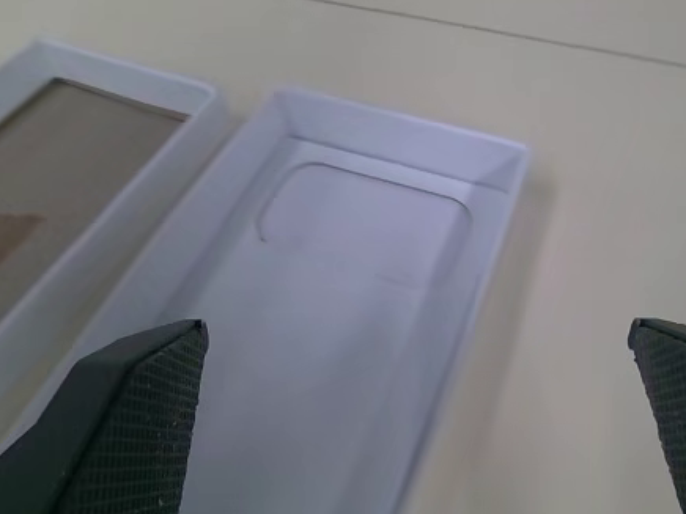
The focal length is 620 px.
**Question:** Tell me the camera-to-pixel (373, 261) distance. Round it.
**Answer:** 0.21 metres

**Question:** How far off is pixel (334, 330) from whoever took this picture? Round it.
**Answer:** 0.20 metres

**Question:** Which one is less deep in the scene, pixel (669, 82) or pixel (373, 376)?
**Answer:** Pixel (373, 376)

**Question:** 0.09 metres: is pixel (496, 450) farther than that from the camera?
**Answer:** Yes

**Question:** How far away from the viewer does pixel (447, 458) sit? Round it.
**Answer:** 0.16 metres

